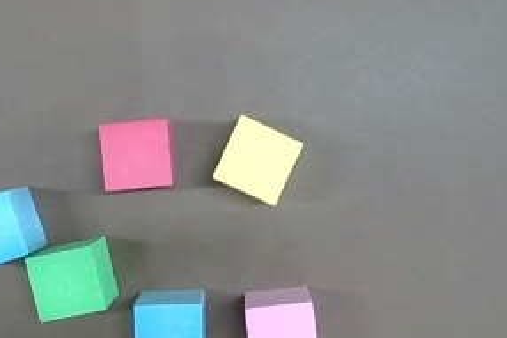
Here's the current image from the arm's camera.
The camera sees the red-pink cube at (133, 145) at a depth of 60.2 centimetres.
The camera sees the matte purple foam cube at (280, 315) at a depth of 60.8 centimetres.
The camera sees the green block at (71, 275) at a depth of 61.1 centimetres.
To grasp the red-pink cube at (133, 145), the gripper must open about 6.1 centimetres.
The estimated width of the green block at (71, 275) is 7.2 centimetres.
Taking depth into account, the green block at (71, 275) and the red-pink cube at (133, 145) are 12.8 centimetres apart.
